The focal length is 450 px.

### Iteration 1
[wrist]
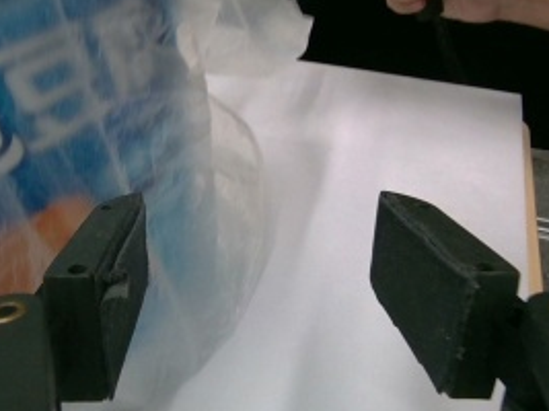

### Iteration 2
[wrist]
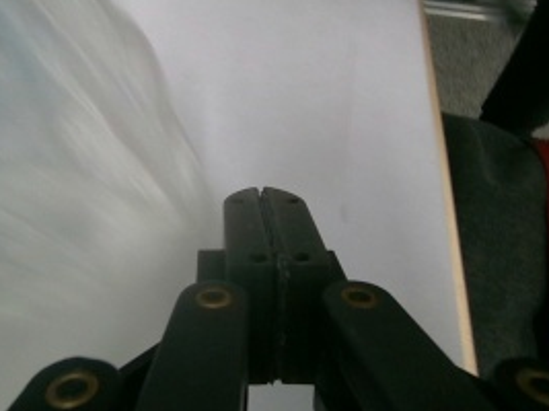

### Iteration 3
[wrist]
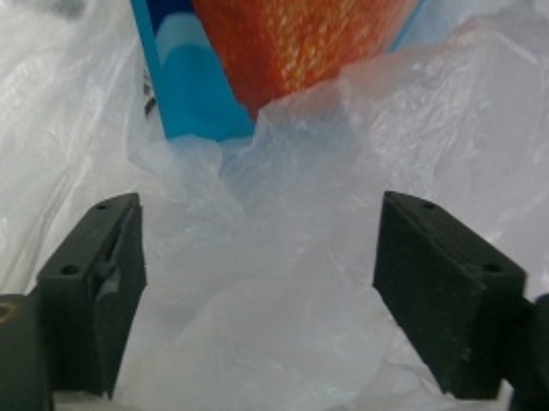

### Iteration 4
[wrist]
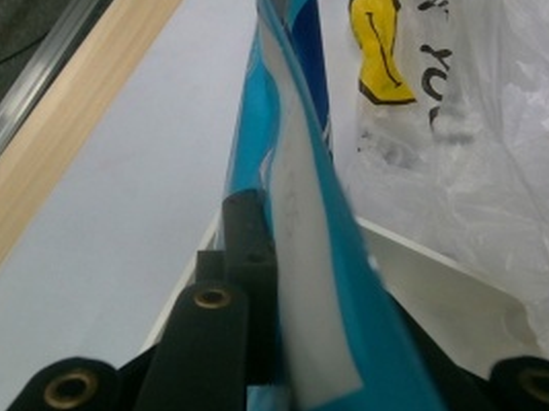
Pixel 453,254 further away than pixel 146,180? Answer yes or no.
no
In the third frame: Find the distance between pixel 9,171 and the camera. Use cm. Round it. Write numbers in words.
sixteen centimetres
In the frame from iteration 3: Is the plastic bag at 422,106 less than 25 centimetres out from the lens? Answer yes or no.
yes
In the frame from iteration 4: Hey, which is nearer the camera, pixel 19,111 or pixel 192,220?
pixel 192,220
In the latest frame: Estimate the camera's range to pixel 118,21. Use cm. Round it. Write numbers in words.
forty-three centimetres
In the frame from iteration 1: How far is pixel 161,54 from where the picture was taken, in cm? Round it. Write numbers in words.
nineteen centimetres
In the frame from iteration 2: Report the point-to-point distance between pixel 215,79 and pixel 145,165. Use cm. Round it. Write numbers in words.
five centimetres
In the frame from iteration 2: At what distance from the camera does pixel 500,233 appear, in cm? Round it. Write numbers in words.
twenty-four centimetres
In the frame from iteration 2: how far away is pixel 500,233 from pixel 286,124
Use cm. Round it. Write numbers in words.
fourteen centimetres
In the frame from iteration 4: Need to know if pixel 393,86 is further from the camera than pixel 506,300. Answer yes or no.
yes
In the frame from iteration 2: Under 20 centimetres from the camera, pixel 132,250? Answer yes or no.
yes
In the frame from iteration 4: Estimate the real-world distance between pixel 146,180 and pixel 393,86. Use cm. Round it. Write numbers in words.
twenty-one centimetres
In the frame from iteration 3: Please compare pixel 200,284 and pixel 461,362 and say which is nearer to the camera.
pixel 461,362
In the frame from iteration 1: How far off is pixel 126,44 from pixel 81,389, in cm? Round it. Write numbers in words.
fourteen centimetres
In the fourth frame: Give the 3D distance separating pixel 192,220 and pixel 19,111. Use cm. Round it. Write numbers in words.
one hundred three centimetres
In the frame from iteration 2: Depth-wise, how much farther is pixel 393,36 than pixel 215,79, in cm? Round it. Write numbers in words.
three centimetres
